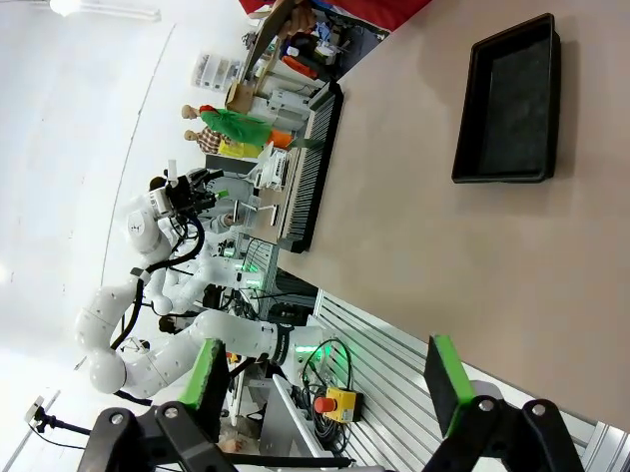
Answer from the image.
Estimate the depth separation of point column 118, row 119 relative to point column 455, row 421. Measure in meters. Use a full sentence. The depth of point column 118, row 119 exceeds that of point column 455, row 421 by 4.43m.
which of point column 175, row 98 and the tray at column 508, row 101 does the camera see from farther away
Use a full sentence. When point column 175, row 98 and the tray at column 508, row 101 are compared by camera distance, the farther is point column 175, row 98.
Estimate how far from the lens point column 252, row 134 is. Measure in meters. Use a full sentence. Looking through the camera, point column 252, row 134 is about 4.34m away.
the depth at point column 94, row 403 (meters)? Use a full sentence. Point column 94, row 403 is at a depth of 3.20m.
Distance, the tray at column 508, row 101 to point column 455, row 421 (meters)? Use a full sentence. The tray at column 508, row 101 and point column 455, row 421 are 0.37m apart.
Could you estimate how far point column 168, row 137 is from the camera (meters)? Use a full sentence. The z-distance from the camera to point column 168, row 137 is 4.84m.
I need the actual distance from point column 252, row 134 to point column 94, row 403, not the on-screen one. Measure in meters. Use a full sentence. The direct distance between point column 252, row 134 and point column 94, row 403 works out to 3.76m.
